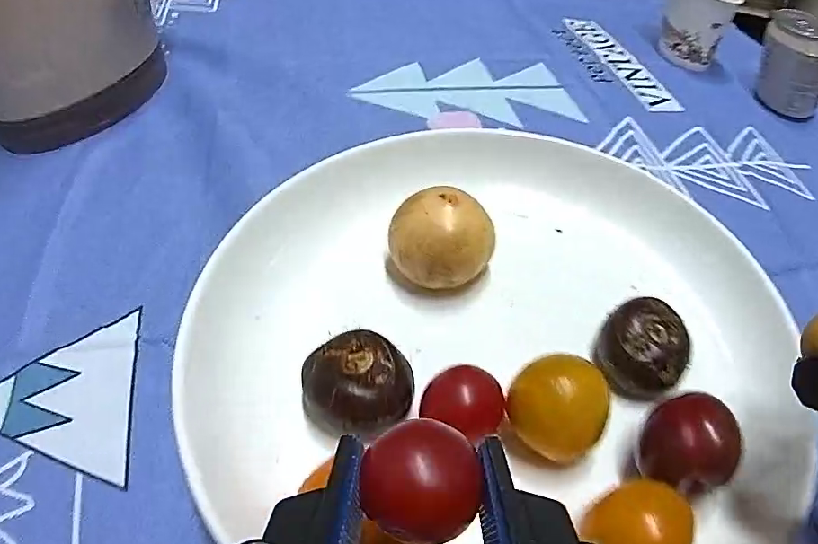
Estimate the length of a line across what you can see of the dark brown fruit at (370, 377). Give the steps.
Real size ~ 3.9 cm
Edge pixels: (307, 403), (408, 362)
Apparent size = sqrt((408 - 307)**2 + (403 - 362)**2) = 109 px
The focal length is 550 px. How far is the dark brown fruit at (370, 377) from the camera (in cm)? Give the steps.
Distance = focal length * real size / apparent size = 550 * 3.9 / 109 = 19.7 cm
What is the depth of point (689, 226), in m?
0.25
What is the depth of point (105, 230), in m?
0.28
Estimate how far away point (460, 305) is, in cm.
24.4
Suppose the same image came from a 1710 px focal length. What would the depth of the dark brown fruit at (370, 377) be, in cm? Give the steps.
Distance = focal length * real size / apparent size = 1710 * 3.9 / 109 = 61.2 cm
